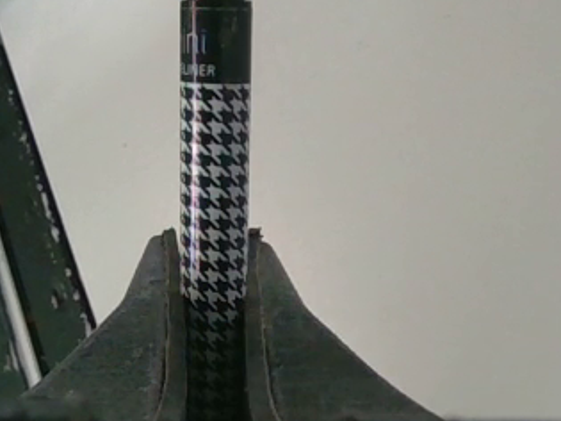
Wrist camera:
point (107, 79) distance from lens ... 52 cm
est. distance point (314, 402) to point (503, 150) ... 33 cm
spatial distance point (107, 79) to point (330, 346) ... 45 cm
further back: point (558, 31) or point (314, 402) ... point (558, 31)
